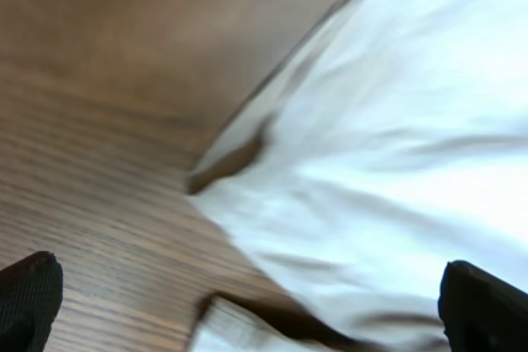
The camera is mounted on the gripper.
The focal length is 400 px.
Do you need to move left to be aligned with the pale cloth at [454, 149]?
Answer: No
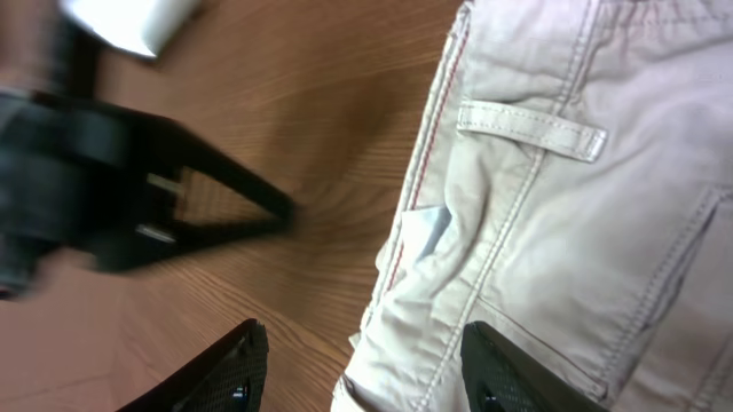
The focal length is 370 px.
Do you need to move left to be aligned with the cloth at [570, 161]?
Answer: No
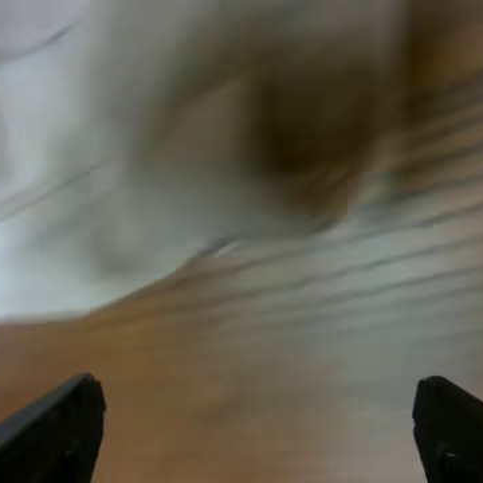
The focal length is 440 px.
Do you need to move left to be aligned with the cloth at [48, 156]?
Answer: Yes
